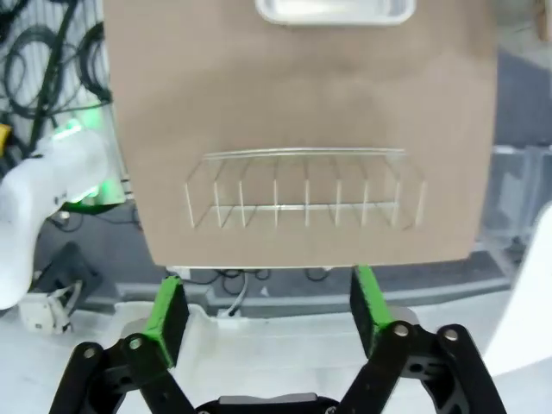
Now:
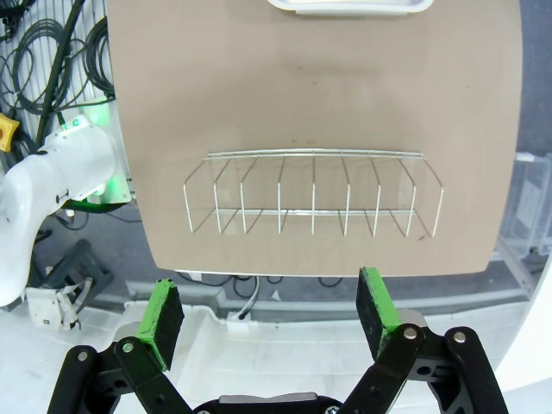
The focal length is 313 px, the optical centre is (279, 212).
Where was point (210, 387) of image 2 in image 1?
[205, 386]
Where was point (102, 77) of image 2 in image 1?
[94, 81]
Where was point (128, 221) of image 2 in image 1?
[115, 222]
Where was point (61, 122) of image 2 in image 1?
[55, 126]
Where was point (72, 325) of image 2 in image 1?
[64, 328]
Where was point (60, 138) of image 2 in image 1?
[55, 141]
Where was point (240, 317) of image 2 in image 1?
[230, 314]
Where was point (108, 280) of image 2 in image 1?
[97, 282]
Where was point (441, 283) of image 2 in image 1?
[426, 274]
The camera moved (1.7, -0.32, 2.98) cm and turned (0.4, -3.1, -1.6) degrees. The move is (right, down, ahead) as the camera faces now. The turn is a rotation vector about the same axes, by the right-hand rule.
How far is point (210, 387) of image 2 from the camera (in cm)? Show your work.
In image 1: (205, 386)
Lens distortion: too large to triangulate
Depth by eye ≈ 137.1 cm
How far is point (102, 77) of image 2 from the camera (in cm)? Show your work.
In image 1: (94, 81)
Lens distortion: too large to triangulate
Depth by eye ≈ 52.6 cm
